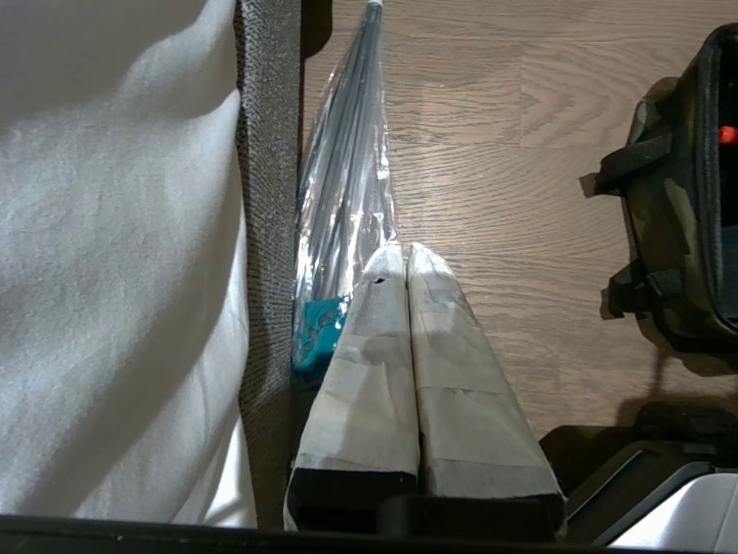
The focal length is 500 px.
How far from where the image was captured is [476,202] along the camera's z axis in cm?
60.4

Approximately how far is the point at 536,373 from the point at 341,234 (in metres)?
0.28

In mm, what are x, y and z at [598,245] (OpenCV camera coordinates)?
(275, -37, 602)

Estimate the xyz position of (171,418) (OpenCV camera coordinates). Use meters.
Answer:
(-0.073, 0.053, 0.182)

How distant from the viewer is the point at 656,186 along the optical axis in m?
0.54

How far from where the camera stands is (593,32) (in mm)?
612

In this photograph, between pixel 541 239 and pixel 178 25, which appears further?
pixel 541 239

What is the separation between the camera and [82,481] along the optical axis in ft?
0.41

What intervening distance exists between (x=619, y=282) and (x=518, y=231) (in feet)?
0.43

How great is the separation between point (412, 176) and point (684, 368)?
39.7 centimetres

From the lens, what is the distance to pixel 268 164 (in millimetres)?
339

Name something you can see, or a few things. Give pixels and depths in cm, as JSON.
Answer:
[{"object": "sofa", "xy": [267, 154], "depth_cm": 33.9}]

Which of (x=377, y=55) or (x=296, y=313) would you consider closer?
(x=296, y=313)

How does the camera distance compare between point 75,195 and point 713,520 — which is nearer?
point 75,195

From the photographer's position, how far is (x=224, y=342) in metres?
0.23

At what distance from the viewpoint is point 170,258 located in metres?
0.17

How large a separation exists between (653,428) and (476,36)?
0.50m

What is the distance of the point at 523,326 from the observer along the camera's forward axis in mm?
598
